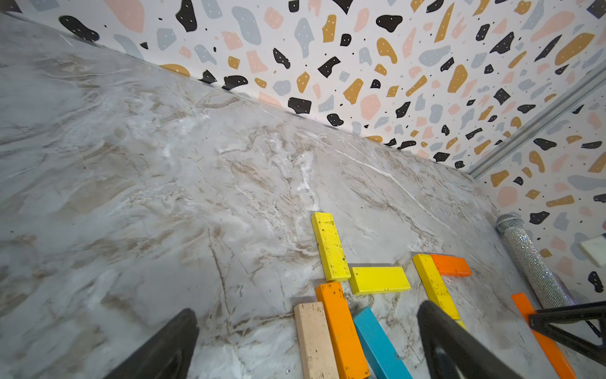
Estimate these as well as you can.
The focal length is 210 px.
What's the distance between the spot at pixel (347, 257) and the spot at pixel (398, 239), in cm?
12.2 centimetres.
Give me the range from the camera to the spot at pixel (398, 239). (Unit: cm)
36.4 centimetres.
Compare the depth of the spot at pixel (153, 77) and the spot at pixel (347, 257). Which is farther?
The spot at pixel (153, 77).
